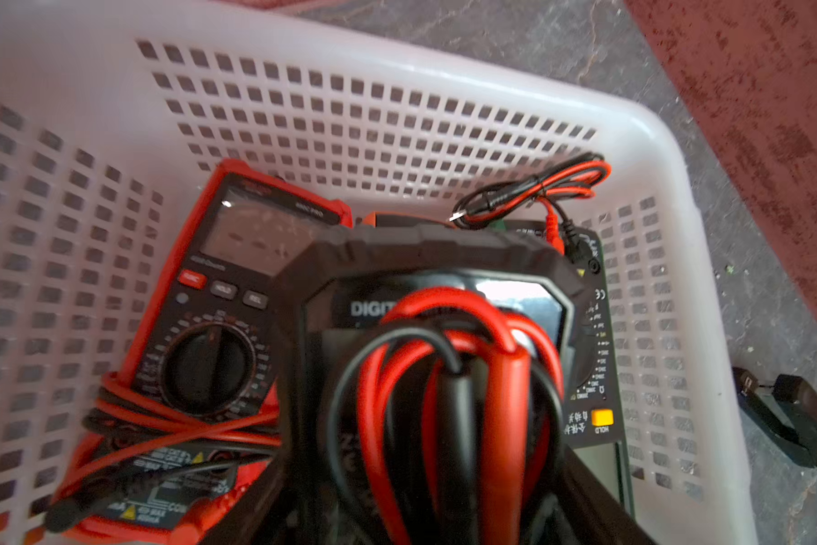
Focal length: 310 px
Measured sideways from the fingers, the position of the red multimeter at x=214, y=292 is 0.103 meters to the left.
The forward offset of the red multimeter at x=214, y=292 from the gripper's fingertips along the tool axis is 0.070 meters.
